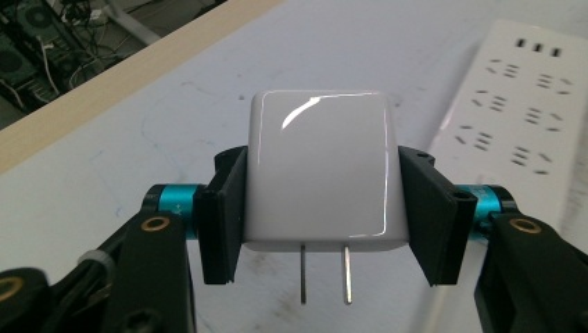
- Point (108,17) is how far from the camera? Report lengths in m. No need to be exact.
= 1.48
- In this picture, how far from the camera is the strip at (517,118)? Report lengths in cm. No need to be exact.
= 23
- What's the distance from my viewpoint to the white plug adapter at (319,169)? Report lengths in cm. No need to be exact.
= 9
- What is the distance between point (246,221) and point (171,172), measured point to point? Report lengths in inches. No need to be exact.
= 8
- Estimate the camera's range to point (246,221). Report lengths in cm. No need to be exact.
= 9
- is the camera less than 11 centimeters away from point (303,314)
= No
